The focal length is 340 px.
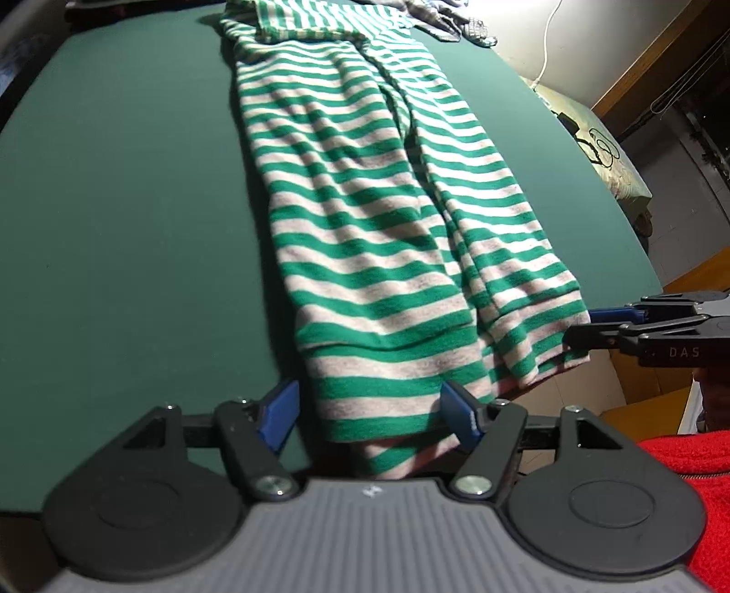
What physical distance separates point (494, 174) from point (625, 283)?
204mm

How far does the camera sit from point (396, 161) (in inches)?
8.51

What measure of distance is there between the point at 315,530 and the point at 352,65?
317mm

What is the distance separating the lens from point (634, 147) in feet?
6.00

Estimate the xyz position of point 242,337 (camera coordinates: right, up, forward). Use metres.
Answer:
(-0.062, -0.020, 0.163)

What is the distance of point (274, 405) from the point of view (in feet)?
0.36

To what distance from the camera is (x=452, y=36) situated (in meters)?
0.47

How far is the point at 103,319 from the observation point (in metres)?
0.14

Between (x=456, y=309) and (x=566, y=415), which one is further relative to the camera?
(x=456, y=309)

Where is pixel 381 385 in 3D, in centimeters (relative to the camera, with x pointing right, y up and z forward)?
(0.8, -4.2, 15.8)

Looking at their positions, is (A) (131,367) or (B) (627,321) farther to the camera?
(B) (627,321)

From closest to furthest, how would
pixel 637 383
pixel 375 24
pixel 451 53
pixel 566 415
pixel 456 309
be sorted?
pixel 566 415 → pixel 456 309 → pixel 375 24 → pixel 451 53 → pixel 637 383

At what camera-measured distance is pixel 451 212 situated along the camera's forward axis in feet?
0.76

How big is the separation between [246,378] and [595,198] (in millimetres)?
456

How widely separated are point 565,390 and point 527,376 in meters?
1.33

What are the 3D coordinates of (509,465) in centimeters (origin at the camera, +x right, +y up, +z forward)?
(3.4, -4.0, 6.7)

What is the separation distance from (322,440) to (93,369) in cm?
12.6

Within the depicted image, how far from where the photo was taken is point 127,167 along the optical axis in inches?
7.20

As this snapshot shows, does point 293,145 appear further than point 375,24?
No

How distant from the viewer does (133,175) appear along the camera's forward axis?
0.597 ft

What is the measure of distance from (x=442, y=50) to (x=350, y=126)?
359 millimetres

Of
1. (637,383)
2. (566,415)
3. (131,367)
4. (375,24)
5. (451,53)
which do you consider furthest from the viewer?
(637,383)

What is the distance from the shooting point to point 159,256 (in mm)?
166
